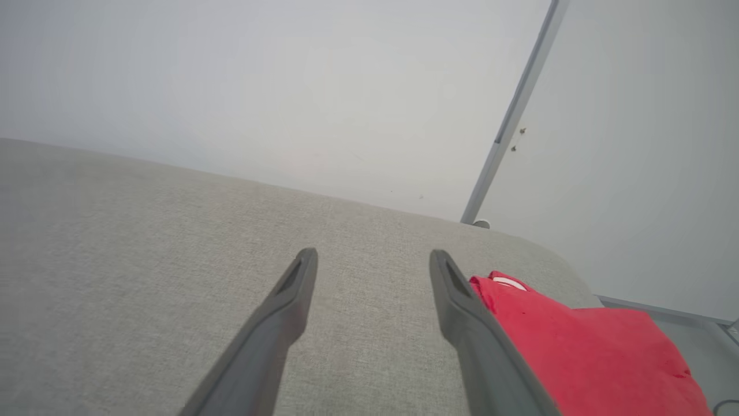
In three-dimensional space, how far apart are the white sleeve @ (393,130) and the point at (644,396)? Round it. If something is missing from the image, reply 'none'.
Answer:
none
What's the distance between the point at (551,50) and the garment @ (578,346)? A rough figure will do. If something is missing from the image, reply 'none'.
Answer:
532 millimetres
